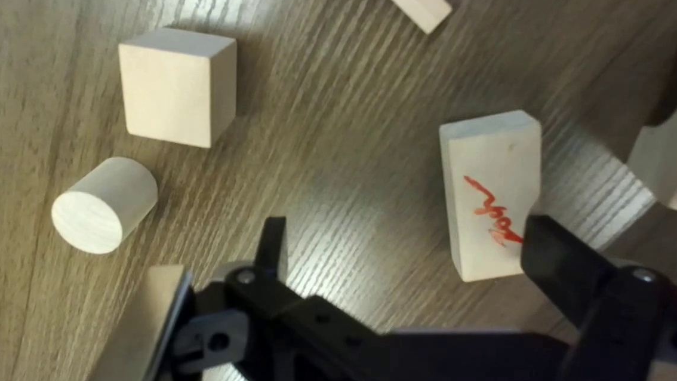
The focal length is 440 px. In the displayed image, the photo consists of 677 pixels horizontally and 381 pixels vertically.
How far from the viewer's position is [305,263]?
20.2 cm

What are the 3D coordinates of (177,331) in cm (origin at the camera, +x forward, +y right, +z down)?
(9.5, -3.5, 3.0)

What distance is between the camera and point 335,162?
6.82 inches

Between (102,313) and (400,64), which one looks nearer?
(400,64)

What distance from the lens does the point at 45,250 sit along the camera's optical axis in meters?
0.221

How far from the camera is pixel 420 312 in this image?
0.207 metres

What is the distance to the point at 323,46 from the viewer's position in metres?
0.151

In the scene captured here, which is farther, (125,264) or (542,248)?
(125,264)

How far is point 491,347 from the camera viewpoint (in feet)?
0.301

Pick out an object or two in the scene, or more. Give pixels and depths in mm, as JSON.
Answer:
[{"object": "rectangle block", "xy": [487, 204], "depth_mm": 152}, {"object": "pale cube", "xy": [172, 88], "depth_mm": 135}]

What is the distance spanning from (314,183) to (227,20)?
6.9 centimetres

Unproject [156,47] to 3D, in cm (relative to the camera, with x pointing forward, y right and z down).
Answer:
(13.2, -5.6, -4.4)

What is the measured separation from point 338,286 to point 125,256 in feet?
0.349

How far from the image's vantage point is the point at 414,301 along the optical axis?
0.668ft

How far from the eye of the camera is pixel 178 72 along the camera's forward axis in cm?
13.3

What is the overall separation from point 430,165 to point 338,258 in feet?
0.200

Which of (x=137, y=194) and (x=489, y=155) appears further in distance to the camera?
(x=137, y=194)

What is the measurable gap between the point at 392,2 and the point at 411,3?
13 mm
